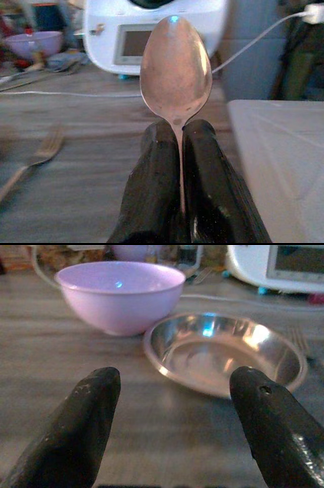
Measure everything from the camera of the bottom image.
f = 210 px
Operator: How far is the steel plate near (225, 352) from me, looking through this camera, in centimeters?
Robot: 23.5 cm
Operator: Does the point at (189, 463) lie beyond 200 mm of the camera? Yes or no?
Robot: no
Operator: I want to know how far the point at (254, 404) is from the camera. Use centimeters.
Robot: 7.6 cm
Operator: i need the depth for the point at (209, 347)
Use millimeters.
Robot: 240 mm
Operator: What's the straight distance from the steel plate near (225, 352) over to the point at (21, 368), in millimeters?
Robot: 216 mm
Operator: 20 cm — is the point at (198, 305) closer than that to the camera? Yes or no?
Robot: no
